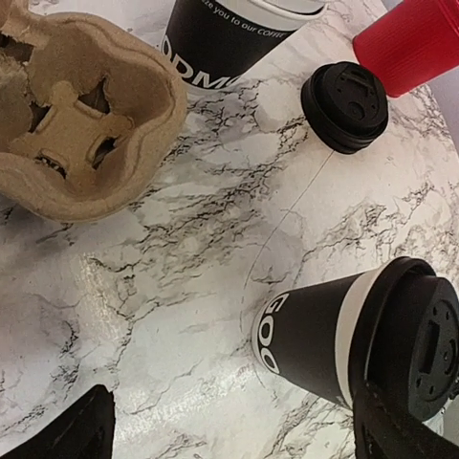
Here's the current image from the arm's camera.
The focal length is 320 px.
If the red cup @ column 422, row 38 and the black lid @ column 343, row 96 were packed in a box in reverse order from how the photo shows them, which side would the black lid be on, right or left?

right

Judging by the camera image, is 'the gripper is not to the right of the brown pulp cup carrier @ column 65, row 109' false or true?

false

With x increasing rightward in the image, would sorting the list [the black lid, the red cup @ column 422, row 38] by descending x leave it unchanged?

no

Sweeping a ruler's edge top-to-bottom across the picture, which object does it meet first, the red cup @ column 422, row 38 or the brown pulp cup carrier?

the red cup

If the picture loses rows of pixels from its bottom, does the brown pulp cup carrier outlast the red cup @ column 422, row 38?

no

To make 'the black-lidded black paper cup @ column 316, row 337 is ___ the camera than the red cup @ column 422, row 38' false, which would you put in the blank, closer to or farther from?

farther from

